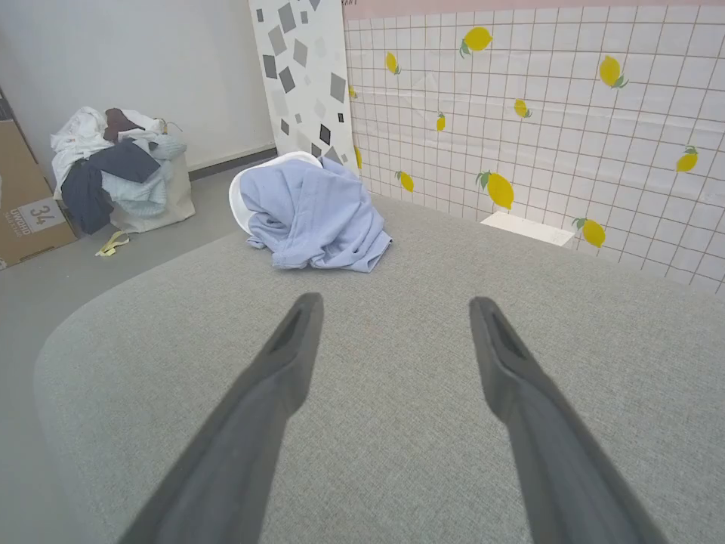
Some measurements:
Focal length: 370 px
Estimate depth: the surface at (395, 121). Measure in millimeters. It's 1147 millimeters away.
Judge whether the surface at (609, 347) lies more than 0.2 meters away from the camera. yes
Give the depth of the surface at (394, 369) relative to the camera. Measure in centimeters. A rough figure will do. Roughly 30 centimeters.
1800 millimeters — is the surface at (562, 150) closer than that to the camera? yes
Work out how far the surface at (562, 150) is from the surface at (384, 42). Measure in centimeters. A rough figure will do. Around 59 centimeters.
